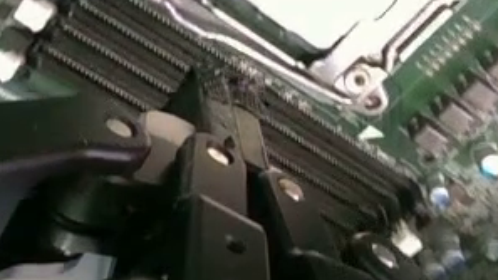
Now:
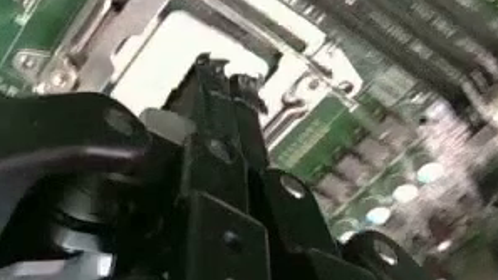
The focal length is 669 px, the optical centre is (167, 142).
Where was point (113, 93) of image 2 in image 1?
out of view
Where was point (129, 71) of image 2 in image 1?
out of view
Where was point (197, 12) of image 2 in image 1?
out of view
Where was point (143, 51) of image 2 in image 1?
out of view
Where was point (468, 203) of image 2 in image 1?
out of view
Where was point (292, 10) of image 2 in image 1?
out of view
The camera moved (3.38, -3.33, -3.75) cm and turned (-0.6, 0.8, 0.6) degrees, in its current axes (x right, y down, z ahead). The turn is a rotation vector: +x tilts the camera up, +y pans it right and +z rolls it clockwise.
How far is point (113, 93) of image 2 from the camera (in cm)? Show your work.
In image 1: out of view, so can't triangulate
Estimated depth ≈ 22.4 cm
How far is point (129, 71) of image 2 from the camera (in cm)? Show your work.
In image 1: out of view, so can't triangulate
Estimated depth ≈ 21.9 cm
